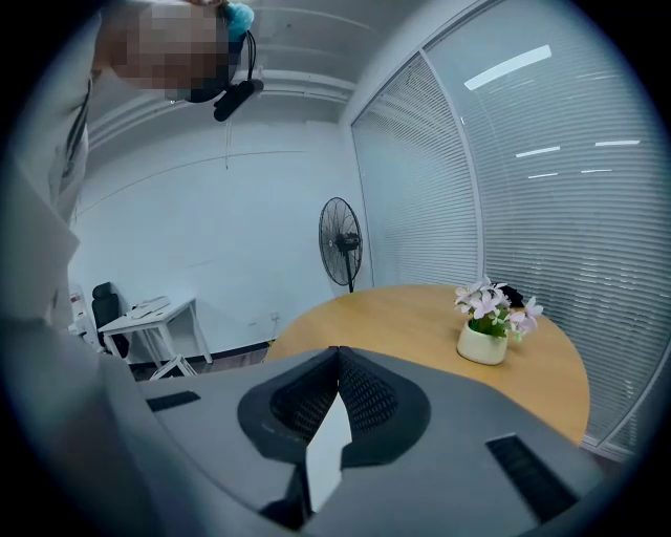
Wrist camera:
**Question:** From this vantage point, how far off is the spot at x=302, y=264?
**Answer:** ~169 centimeters.

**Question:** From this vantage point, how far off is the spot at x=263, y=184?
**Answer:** ~145 centimeters.

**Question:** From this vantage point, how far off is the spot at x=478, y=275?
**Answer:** ~70 centimeters.

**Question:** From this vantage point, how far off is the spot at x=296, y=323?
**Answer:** ~63 centimeters.

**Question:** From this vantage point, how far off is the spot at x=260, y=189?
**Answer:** ~145 centimeters.

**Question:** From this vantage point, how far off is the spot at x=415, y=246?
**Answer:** ~112 centimeters.

